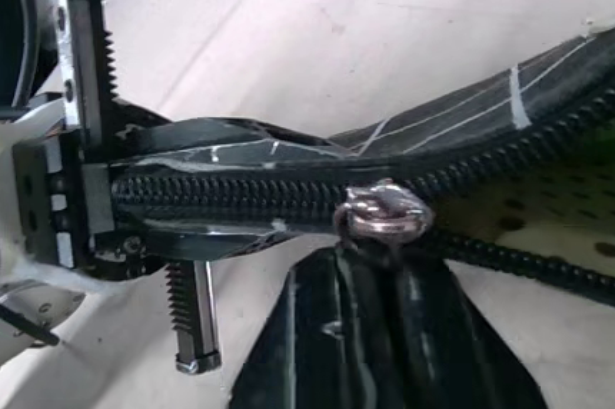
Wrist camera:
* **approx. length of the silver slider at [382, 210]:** 0.013 m
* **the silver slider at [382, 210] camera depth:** 0.077 m
